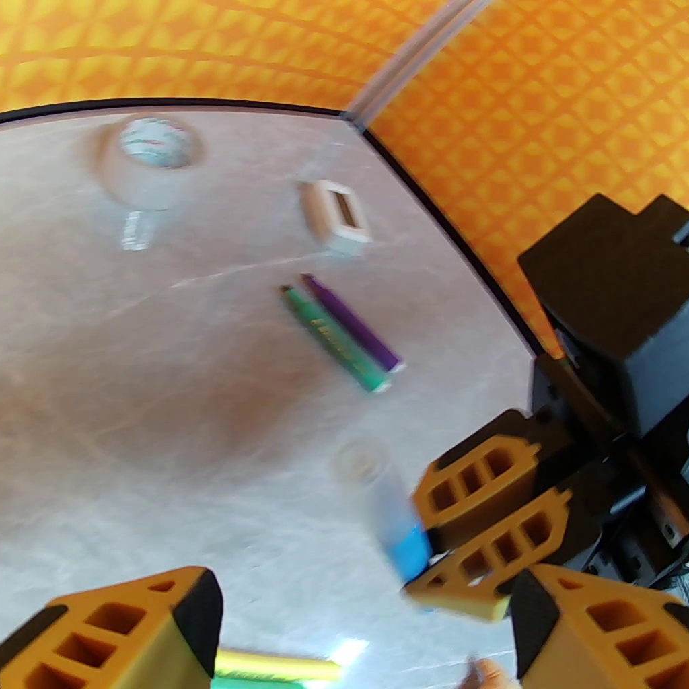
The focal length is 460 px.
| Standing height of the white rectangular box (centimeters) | 2.6 |
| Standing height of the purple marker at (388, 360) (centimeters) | 1.7 |
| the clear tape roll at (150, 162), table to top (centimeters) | 4.6 |
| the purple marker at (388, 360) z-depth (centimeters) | 40.1 |
